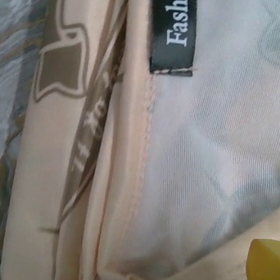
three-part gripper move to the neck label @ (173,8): right 2.0 centimetres / up 6.5 centimetres / forward 4.4 centimetres
